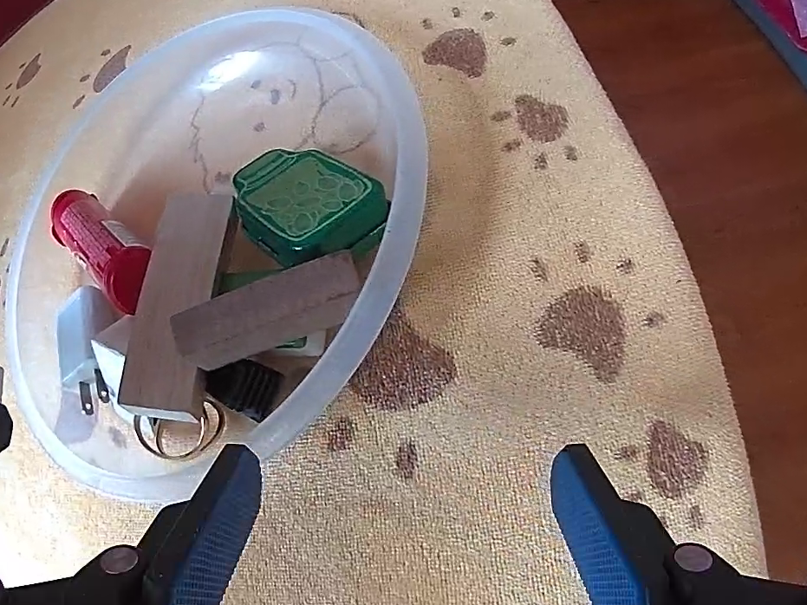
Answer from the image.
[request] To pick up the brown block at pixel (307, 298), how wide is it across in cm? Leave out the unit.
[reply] 2.1
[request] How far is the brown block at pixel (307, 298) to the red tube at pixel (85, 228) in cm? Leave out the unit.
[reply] 12.7
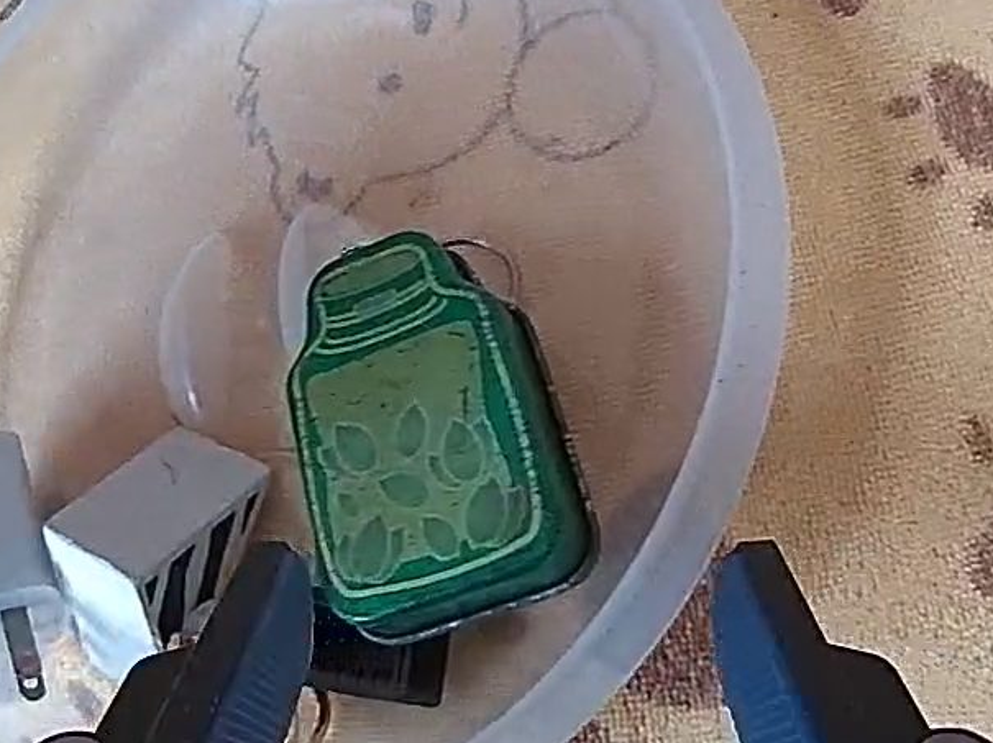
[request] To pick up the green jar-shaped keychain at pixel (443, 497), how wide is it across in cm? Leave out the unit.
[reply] 4.2
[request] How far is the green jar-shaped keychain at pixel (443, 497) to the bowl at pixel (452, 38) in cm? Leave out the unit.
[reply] 12.2
